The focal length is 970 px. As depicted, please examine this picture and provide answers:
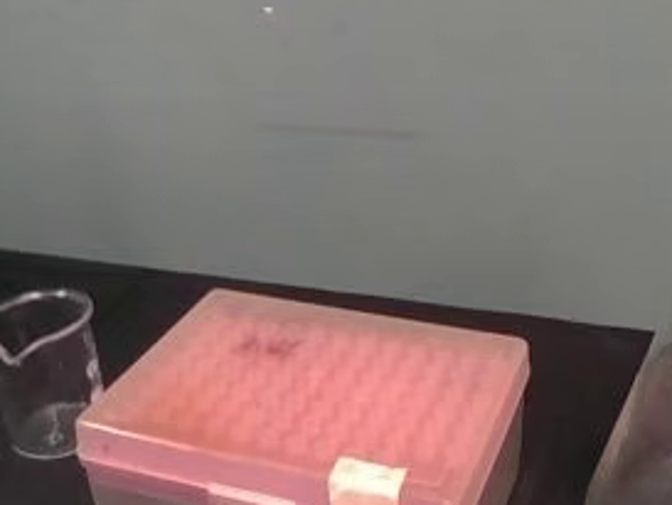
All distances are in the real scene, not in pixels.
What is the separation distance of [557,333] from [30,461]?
0.21m

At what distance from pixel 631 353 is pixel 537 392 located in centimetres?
4.9

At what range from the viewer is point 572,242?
68.2 centimetres

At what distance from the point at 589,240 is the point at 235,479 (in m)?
0.46

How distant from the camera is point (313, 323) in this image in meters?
0.33

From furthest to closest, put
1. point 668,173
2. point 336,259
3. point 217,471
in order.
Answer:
point 336,259, point 668,173, point 217,471

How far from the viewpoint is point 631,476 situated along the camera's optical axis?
0.27 meters

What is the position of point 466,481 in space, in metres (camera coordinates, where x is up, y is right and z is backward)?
(-0.060, 0.034, -0.254)

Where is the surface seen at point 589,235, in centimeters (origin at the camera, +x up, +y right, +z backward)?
(1.2, 18.0, -67.5)

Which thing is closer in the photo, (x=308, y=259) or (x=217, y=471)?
(x=217, y=471)

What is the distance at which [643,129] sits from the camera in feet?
2.05

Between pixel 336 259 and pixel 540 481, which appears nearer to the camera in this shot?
pixel 540 481

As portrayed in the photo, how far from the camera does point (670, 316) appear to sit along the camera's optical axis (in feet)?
0.85

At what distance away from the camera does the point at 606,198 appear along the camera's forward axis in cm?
65.7

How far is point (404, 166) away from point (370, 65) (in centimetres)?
7.8

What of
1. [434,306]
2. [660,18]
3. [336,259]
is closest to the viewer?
[434,306]

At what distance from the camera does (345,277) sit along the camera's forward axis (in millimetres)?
766

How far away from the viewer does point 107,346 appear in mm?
425

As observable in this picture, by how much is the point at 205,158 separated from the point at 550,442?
47.4 centimetres

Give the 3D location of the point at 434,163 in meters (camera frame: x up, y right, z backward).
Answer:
(0.064, 0.071, -0.692)

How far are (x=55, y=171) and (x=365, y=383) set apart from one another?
581 mm

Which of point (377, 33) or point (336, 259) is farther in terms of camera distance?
point (336, 259)

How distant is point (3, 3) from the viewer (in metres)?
0.76
